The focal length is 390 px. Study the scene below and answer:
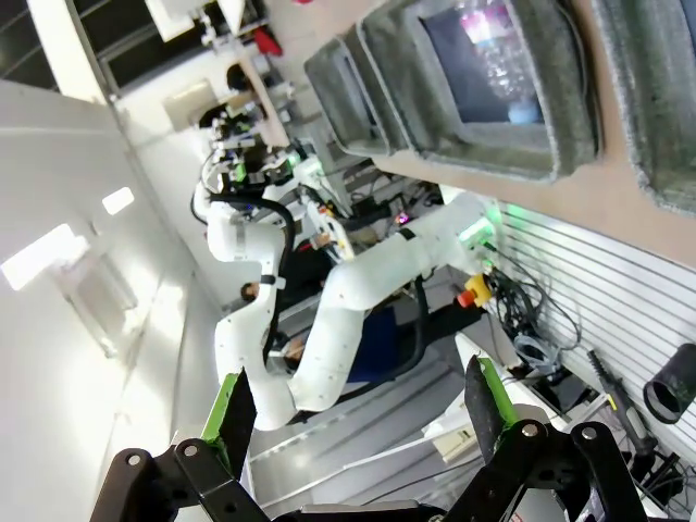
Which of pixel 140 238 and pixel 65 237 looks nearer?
pixel 65 237

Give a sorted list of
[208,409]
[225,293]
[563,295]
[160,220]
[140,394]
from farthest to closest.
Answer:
[225,293]
[160,220]
[208,409]
[140,394]
[563,295]

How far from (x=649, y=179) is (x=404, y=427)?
3.49 metres

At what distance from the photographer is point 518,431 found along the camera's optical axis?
9.9 centimetres

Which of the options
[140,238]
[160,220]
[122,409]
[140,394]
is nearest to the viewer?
[122,409]

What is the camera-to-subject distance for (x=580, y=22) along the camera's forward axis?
0.813 feet

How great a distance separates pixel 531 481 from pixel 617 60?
246 millimetres

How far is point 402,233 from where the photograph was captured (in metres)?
0.88

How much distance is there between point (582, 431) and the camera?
0.302 ft

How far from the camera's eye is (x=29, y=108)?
2498 millimetres

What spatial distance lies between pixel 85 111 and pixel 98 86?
945 millimetres

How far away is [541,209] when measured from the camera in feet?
1.51

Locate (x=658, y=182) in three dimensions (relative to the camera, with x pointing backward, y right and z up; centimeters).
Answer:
(-20.6, 21.4, 6.2)

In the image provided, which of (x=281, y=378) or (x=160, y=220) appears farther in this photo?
(x=160, y=220)

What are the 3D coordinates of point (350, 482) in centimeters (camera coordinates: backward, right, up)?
(-301.4, 4.7, -174.9)

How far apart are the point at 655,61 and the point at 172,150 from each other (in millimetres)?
5990

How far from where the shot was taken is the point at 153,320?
3331 millimetres

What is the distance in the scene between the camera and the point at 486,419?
118mm

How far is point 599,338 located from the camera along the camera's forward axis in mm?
657

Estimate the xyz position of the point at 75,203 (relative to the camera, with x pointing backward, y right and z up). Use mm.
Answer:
(-2844, -2322, 595)

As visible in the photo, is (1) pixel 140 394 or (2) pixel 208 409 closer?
(1) pixel 140 394

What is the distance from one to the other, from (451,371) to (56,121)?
4696 millimetres

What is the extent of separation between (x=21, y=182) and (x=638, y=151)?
10.494 ft
